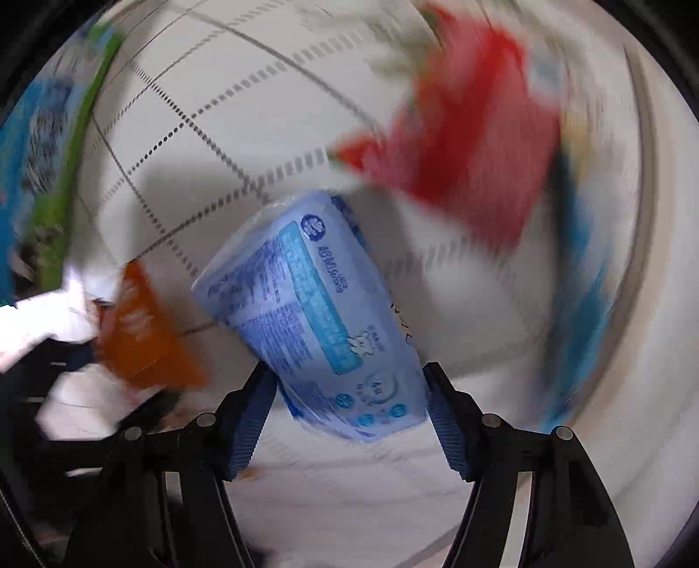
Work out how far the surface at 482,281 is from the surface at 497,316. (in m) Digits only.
0.021

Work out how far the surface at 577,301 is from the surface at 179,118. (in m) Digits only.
0.240

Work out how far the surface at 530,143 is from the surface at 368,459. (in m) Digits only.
0.199

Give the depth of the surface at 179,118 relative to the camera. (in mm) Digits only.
110

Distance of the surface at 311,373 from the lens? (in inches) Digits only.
3.9

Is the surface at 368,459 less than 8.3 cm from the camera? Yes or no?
No.

